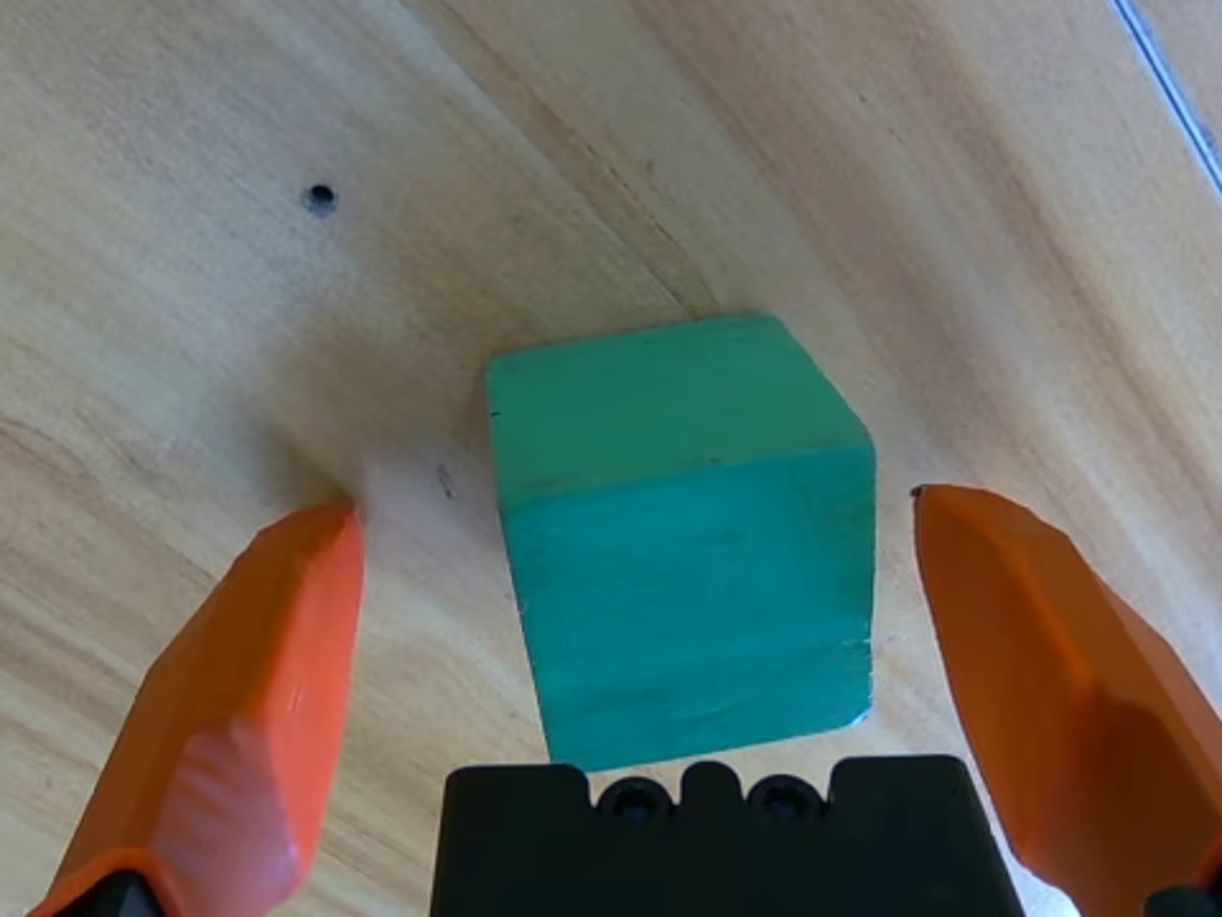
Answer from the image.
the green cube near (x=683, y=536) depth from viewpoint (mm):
107
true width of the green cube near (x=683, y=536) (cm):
4.0
